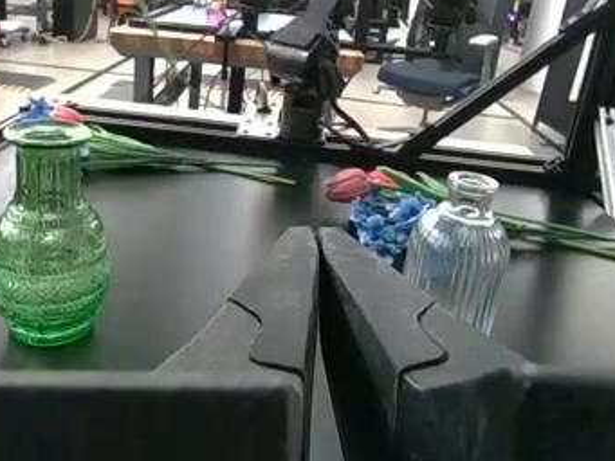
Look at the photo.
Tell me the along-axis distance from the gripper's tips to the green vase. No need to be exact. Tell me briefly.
20 centimetres or so.
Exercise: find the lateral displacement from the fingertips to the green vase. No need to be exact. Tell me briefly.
Probably 14 centimetres left.
